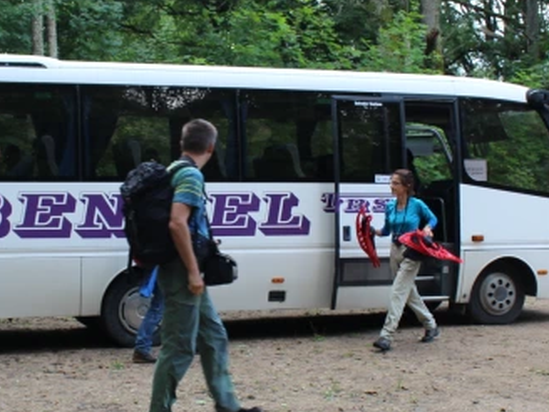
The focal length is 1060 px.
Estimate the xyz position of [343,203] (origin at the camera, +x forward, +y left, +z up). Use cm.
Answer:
(1102, -71, 2)

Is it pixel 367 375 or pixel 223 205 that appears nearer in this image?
pixel 367 375

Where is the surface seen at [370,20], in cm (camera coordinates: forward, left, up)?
(2362, -210, 406)

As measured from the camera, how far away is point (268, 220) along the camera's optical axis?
10.7 meters

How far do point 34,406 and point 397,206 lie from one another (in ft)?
13.8

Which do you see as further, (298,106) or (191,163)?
(298,106)

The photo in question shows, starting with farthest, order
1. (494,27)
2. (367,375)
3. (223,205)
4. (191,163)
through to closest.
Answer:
(494,27) → (223,205) → (367,375) → (191,163)

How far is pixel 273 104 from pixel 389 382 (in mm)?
3502

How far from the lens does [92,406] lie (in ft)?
24.6

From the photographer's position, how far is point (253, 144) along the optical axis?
1073 centimetres

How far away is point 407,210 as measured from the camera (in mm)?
10104

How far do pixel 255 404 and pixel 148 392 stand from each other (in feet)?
2.93

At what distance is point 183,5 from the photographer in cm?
2551

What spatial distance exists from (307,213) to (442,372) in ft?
8.27

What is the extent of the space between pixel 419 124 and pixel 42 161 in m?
4.15

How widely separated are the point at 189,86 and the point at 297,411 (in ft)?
13.8

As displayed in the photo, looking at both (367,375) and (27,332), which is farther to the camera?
(27,332)

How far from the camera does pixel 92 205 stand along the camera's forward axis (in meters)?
9.98

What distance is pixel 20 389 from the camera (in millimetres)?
8183

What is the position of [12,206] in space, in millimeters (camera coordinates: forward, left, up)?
(9697, 2436, -7)

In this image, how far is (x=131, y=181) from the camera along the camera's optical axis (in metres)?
5.97

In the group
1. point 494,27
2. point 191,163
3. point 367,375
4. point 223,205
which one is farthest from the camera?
point 494,27

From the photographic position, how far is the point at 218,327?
6209 mm
